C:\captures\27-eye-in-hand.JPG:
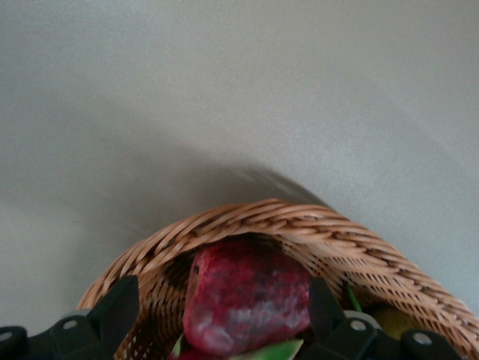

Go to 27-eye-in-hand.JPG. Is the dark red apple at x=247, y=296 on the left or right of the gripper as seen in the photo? right
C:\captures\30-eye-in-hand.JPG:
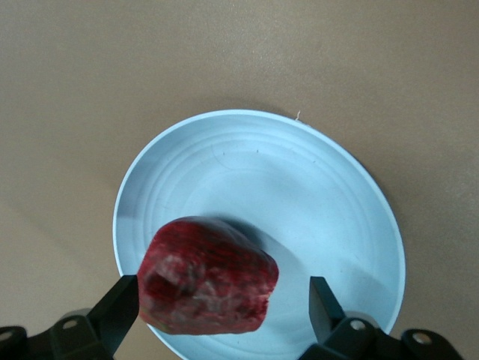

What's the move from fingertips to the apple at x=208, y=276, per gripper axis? 0.006 metres left, 0.017 metres up and 0.018 metres back in the hand's frame.
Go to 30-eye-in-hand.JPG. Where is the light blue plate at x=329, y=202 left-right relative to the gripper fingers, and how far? 0.065 metres right.
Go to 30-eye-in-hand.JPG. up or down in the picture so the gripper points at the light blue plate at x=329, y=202 I'd say up.
